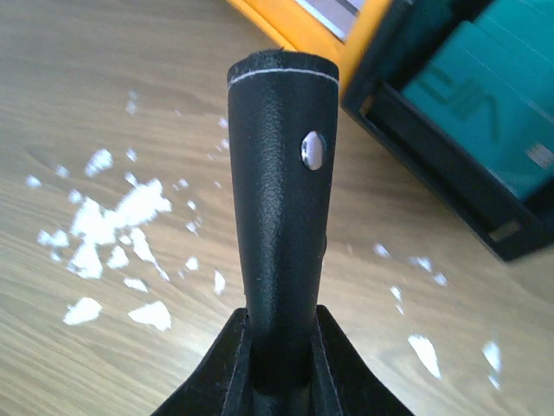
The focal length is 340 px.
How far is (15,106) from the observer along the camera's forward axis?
30.8cm

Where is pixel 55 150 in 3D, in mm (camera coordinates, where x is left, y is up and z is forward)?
(192, 51, 289)

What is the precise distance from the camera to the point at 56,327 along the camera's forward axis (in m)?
0.274

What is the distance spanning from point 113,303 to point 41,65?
0.734 ft

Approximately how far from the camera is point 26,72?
0.307 m

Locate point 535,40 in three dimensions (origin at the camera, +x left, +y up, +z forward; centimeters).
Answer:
(-13.3, 8.7, 17.3)

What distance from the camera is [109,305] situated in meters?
0.260

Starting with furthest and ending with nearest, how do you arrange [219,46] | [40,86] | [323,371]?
[40,86]
[219,46]
[323,371]

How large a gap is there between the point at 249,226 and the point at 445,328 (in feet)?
0.567

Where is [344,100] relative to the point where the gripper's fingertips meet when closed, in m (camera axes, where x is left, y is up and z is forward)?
(-0.035, 0.092, 0.086)

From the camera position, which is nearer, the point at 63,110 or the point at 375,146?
the point at 375,146

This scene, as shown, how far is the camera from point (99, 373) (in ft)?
0.847

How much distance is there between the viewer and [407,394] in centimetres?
19.4

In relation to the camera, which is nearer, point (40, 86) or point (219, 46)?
point (219, 46)

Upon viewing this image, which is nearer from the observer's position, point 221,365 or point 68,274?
point 221,365

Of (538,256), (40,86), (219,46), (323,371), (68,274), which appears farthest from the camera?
(40,86)

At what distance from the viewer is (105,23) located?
0.283 m

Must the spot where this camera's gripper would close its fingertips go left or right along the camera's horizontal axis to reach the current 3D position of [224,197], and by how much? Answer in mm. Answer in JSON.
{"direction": "left", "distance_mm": 38}

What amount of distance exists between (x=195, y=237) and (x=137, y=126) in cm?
10.3

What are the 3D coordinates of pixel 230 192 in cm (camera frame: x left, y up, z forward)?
(3.3, 1.2, 23.7)

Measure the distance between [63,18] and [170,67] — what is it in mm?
129

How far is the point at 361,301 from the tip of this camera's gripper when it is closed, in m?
0.123

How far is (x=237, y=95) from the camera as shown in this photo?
0.061 m

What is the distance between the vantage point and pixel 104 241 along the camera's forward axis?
266mm

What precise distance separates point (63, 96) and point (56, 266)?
0.478 feet

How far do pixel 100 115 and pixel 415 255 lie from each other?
261mm

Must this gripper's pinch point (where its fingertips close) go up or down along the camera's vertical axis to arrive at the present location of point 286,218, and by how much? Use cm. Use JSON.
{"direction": "up", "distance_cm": 3.1}
